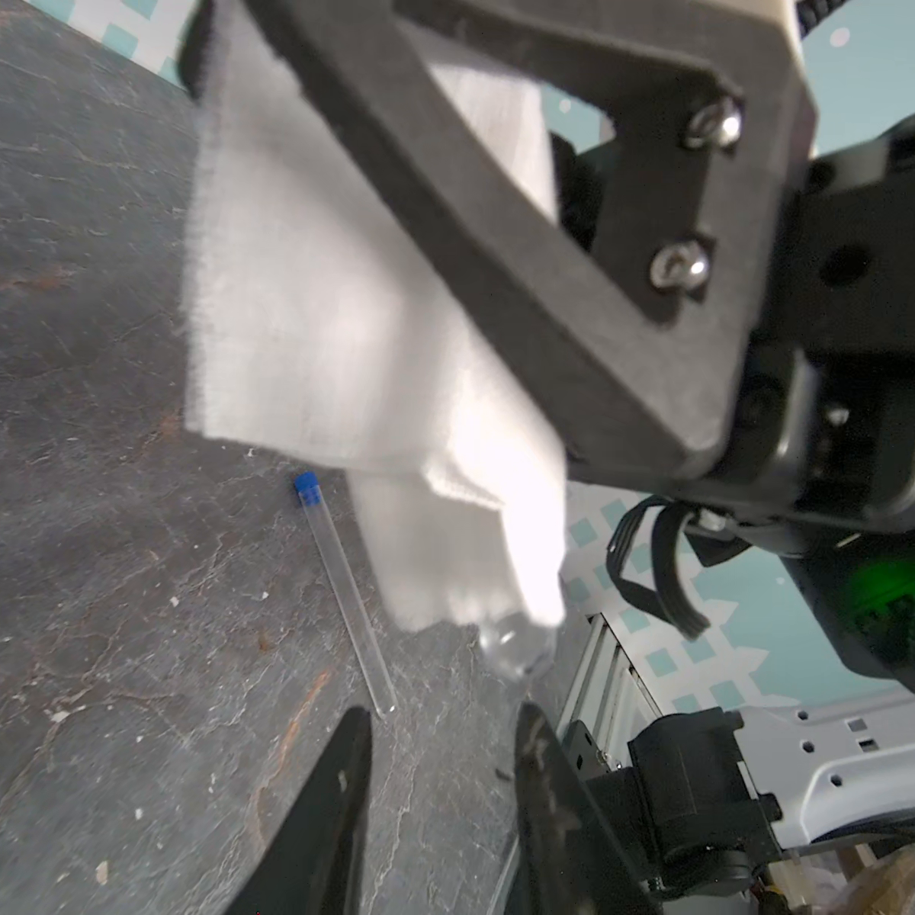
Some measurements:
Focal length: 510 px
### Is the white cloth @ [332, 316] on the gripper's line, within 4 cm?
No.

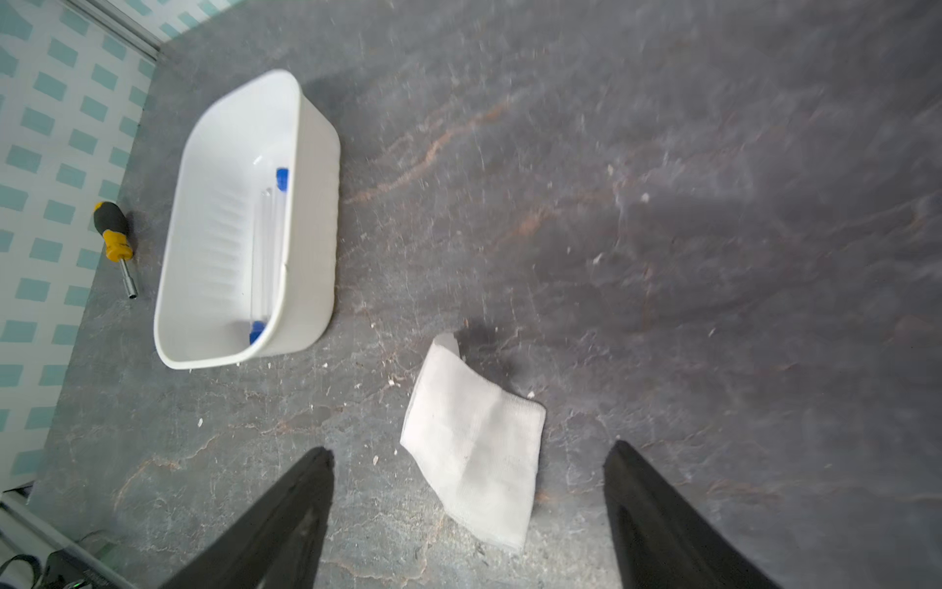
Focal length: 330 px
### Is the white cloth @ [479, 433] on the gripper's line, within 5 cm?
No.

